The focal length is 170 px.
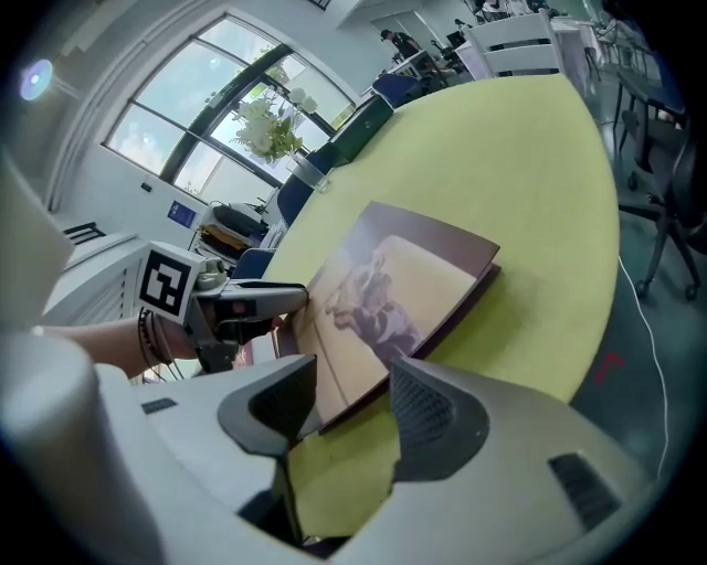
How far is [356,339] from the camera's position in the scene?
0.436 ft

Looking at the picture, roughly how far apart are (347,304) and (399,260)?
0.063 meters

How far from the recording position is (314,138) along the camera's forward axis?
270.5 cm

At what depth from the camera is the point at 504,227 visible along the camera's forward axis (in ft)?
0.343

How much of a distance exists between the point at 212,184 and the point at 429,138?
3524 mm

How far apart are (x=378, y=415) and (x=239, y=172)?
360.8 centimetres

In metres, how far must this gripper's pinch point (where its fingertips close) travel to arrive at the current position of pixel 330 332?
0.053

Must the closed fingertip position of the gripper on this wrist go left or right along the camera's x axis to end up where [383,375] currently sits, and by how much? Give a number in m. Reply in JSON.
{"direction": "right", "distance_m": 0.031}

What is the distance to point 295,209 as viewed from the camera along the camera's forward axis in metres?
0.600

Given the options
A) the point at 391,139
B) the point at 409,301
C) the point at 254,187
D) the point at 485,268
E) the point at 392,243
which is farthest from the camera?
the point at 254,187

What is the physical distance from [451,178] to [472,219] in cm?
7.1

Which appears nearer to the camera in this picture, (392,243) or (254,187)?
(392,243)

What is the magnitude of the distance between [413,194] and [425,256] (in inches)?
4.86

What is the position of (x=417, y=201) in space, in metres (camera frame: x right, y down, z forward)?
(0.080, -0.094, 0.188)

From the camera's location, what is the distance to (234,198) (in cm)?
246.9

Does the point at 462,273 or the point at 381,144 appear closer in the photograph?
the point at 462,273

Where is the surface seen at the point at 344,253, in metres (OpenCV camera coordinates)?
(-0.010, -0.028, 0.195)

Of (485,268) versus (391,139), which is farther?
(391,139)

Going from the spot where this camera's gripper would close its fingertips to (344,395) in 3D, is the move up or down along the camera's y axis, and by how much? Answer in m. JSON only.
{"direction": "down", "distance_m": 0.042}

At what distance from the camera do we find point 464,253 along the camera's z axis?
97 mm

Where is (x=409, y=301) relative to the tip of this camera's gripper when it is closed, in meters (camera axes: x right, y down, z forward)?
(0.047, -0.036, 0.007)

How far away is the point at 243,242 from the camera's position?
7.295ft

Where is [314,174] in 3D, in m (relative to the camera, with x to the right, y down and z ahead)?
(-0.110, -0.296, 0.432)

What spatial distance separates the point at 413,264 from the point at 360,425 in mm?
148

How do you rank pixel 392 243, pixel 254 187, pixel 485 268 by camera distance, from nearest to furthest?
1. pixel 485 268
2. pixel 392 243
3. pixel 254 187

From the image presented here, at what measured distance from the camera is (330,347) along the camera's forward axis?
14.9 cm

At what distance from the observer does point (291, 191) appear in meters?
0.591
